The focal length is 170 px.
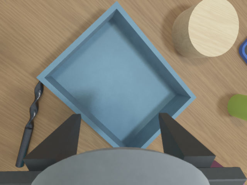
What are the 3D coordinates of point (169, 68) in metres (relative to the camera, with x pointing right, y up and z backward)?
(0.048, 0.025, -0.178)

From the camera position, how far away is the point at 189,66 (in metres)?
0.218

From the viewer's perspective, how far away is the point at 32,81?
18.5 centimetres

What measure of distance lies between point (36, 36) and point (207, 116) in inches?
9.02

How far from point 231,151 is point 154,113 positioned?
0.138 meters

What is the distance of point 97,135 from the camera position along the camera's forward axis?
0.208 metres

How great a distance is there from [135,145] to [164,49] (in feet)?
0.386

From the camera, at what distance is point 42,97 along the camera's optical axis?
18.9cm

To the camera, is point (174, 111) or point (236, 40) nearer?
point (174, 111)

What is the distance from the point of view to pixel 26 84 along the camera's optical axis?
7.24 inches

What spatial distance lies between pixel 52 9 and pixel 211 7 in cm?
16.1

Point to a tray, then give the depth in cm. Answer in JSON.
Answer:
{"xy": [118, 81], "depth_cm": 20.0}

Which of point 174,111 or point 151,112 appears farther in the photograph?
point 151,112

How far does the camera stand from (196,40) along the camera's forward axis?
0.176 metres

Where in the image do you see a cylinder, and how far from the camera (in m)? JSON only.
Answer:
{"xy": [206, 29], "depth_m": 0.176}

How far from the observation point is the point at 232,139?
249 millimetres

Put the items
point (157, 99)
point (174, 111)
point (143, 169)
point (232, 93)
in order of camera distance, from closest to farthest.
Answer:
point (143, 169)
point (174, 111)
point (157, 99)
point (232, 93)

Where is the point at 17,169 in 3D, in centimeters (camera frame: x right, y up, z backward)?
(-12.0, -8.8, -19.6)

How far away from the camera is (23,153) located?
0.609 ft
